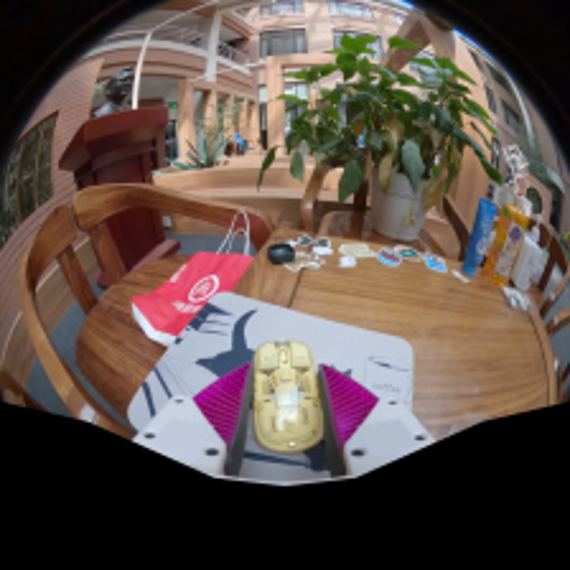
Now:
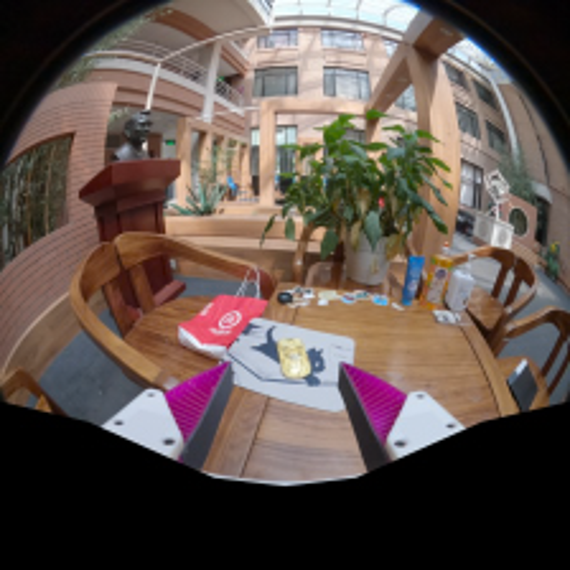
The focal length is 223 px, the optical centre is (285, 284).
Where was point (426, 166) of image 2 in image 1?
[465, 106]
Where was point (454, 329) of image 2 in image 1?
[525, 319]
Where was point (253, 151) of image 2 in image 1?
[261, 108]
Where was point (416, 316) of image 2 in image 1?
[484, 295]
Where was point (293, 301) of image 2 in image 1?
[296, 259]
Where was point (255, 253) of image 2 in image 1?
[260, 202]
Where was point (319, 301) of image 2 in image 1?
[340, 260]
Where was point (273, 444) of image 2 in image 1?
out of view
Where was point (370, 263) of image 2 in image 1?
[403, 212]
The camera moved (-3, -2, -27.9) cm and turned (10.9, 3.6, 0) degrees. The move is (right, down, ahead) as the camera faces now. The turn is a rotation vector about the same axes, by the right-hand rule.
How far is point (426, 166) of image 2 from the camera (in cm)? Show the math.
Same point in image 1: (465, 106)
Lens distortion: too large to triangulate
Depth by eye ≈ 79.6 cm
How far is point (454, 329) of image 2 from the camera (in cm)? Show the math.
Same point in image 1: (525, 319)
Lens distortion: too large to triangulate
Depth by eye ≈ 50.6 cm
